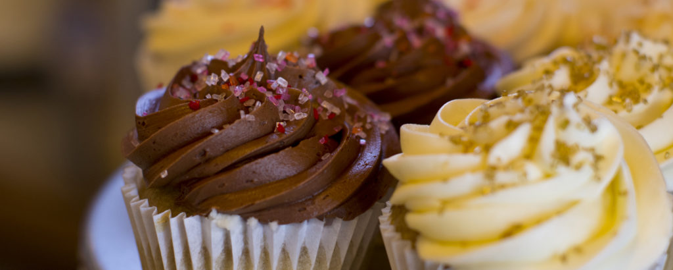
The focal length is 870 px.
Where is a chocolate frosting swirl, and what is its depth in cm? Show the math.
Pixel: (263, 141)
Edge pixels: (137, 125), (397, 151)
Span in pixels = sqrt((397 - 137)^2 + (151 - 125)^2) = 261 px
True span ≈ 6.7 cm
Distance = focal length * true span / span in pixels = 870 * 6.7 / 261 = 22.3 cm
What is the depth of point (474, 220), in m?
0.19
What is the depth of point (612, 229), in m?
0.19
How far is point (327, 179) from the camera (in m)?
0.22
